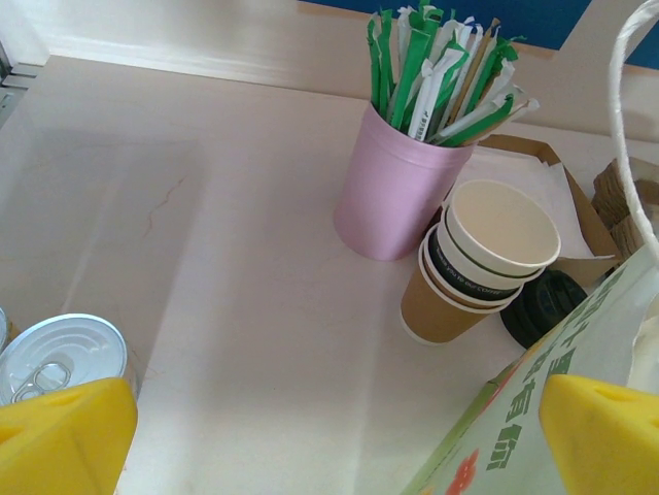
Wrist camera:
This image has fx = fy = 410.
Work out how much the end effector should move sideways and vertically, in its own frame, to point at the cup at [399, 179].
Right 0.058 meters, then down 0.032 meters.
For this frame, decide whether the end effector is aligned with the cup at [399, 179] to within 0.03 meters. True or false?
False.
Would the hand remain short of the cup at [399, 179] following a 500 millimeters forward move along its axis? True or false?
False.
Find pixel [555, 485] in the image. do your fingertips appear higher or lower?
Higher.
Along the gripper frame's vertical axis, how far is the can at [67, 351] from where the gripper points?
Down 0.106 meters.
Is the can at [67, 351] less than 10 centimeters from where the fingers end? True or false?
False.
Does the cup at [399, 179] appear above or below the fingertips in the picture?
Above.
